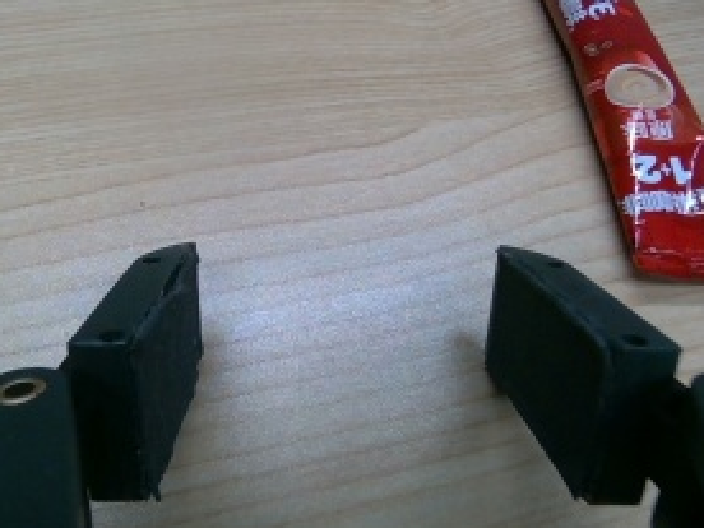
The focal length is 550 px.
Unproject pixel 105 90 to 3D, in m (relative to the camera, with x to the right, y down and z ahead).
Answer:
(-0.064, -0.045, 0.136)

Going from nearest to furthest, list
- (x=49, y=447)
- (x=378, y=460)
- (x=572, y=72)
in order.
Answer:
(x=49, y=447), (x=378, y=460), (x=572, y=72)

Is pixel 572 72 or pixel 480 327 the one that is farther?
pixel 572 72

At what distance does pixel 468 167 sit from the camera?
0.135 meters

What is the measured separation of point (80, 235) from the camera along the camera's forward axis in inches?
4.49

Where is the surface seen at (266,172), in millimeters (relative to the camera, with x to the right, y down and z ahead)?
(-20, -22, 128)

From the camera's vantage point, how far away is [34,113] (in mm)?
129

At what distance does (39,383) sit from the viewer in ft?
0.186

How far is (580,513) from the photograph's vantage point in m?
0.098

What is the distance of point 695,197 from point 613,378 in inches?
3.16

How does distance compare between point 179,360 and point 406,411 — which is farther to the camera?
point 406,411

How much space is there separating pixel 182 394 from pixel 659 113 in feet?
0.402

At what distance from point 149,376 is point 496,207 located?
0.091m

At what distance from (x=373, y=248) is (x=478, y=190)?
3.0cm

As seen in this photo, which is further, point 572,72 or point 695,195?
point 572,72

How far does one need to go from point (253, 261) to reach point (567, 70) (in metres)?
0.103

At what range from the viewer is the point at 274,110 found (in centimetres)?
13.8

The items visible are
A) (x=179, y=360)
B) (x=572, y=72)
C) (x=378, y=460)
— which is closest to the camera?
(x=179, y=360)

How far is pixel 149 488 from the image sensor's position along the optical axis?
0.065 metres

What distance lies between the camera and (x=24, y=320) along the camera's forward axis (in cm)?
10.3

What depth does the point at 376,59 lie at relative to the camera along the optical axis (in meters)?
0.151

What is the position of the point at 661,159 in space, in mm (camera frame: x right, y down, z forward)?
(68, -23, 130)

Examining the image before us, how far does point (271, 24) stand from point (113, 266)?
0.086m
